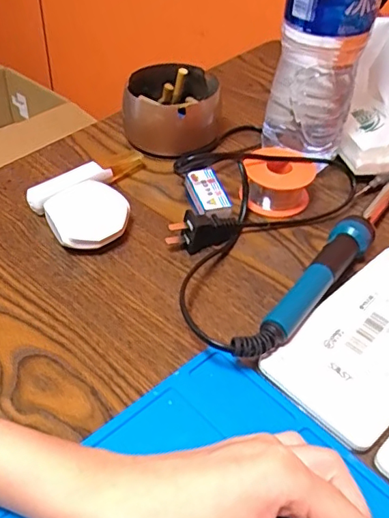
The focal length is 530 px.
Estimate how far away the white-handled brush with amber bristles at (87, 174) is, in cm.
42.6
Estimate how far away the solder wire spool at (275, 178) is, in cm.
41.4
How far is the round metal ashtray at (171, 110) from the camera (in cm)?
47.7
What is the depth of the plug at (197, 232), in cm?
37.8
